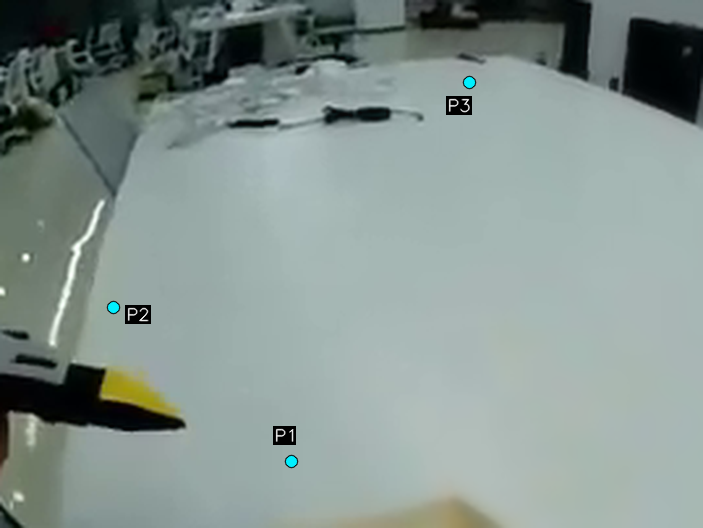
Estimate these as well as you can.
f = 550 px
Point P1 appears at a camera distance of 386 mm.
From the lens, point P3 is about 1412 mm away.
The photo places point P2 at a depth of 600 mm.
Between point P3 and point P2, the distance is 1130 mm.
